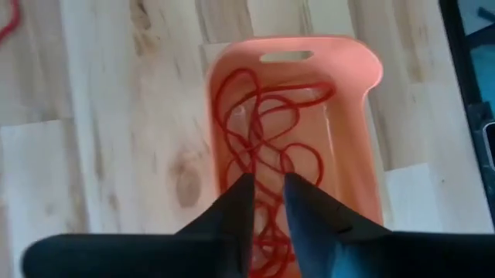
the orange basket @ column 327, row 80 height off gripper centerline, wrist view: 3.5 centimeters up
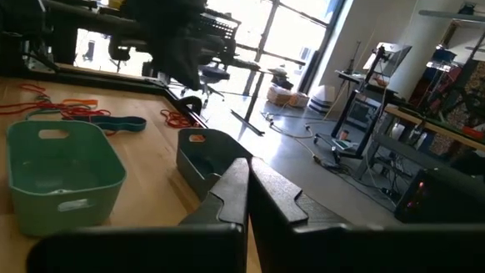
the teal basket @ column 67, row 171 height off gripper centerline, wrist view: 12.9 centimeters down
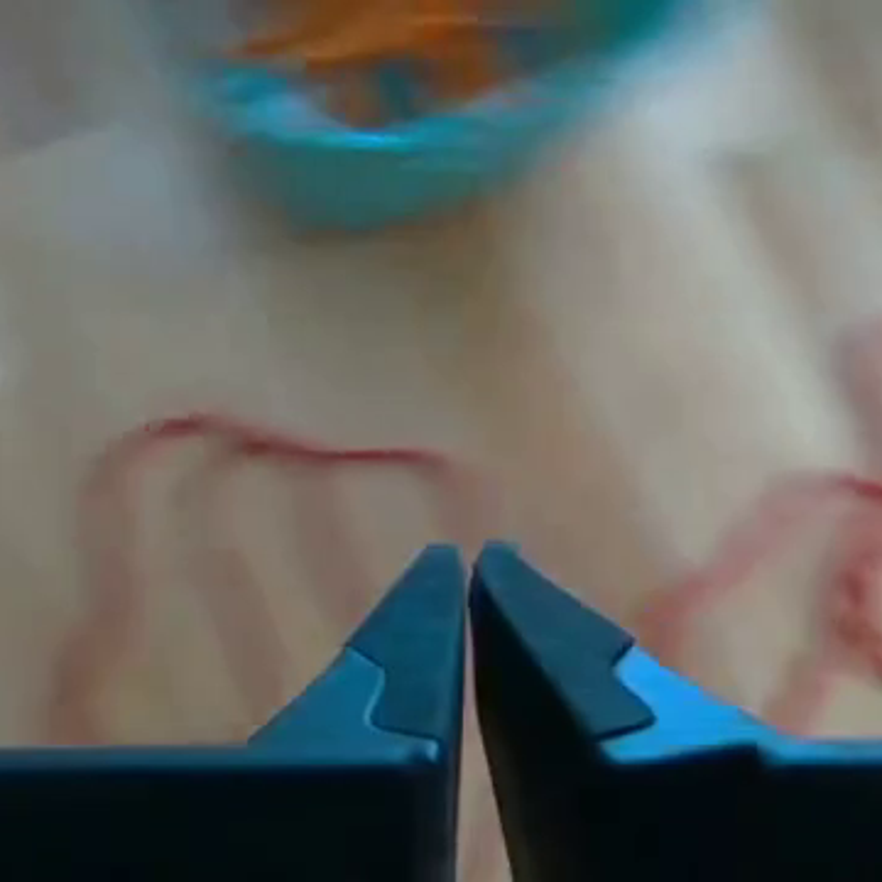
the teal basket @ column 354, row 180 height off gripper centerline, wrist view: 4.9 centimeters up
